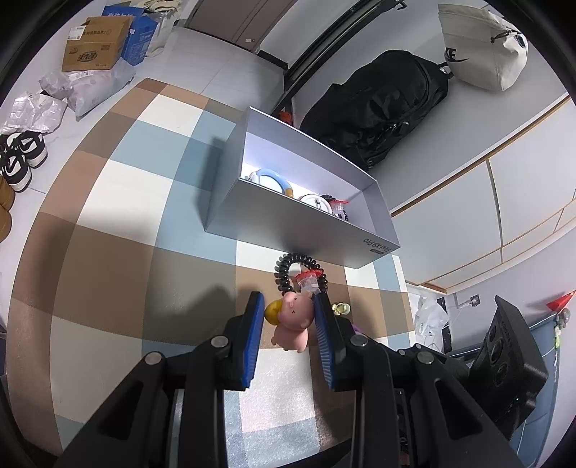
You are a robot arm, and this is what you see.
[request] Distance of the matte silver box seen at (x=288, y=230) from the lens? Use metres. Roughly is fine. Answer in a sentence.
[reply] The matte silver box seen at (x=288, y=230) sits 0.17 m from the camera.
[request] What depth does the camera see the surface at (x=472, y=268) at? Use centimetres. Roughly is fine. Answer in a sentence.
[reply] The distance between the lens and the surface at (x=472, y=268) is 97 cm.
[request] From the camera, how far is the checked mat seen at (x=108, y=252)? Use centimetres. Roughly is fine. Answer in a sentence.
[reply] The checked mat seen at (x=108, y=252) sits 11 cm from the camera.
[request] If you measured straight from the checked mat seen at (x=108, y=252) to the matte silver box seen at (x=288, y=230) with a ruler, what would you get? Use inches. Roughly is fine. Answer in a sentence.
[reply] distance from the checked mat seen at (x=108, y=252) to the matte silver box seen at (x=288, y=230) is roughly 5 in
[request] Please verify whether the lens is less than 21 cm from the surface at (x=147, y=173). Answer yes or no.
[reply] yes
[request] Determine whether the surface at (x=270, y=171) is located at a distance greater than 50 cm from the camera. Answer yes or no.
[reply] no
